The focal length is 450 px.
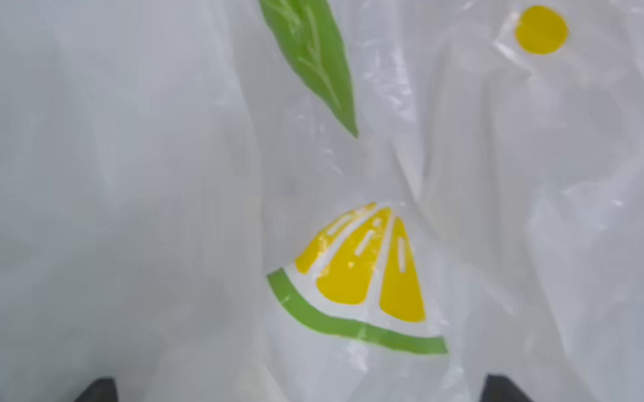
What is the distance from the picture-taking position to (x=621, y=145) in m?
0.121

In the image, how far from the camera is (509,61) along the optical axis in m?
0.117

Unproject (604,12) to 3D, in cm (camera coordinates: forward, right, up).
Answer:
(11.1, 7.0, 4.4)

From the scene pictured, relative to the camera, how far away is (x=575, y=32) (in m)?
0.113

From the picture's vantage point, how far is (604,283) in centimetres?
13.0

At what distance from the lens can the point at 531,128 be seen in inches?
4.84

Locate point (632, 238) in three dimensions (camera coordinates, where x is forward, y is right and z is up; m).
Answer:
(0.127, 0.082, -0.008)

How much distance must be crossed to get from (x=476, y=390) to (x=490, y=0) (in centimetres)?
12.1

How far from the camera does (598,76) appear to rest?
4.55 inches

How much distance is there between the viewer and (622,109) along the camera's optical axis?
11.8 cm

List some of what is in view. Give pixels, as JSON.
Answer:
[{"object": "lemon-print plastic bag", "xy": [361, 96]}]

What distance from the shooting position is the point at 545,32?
114 millimetres
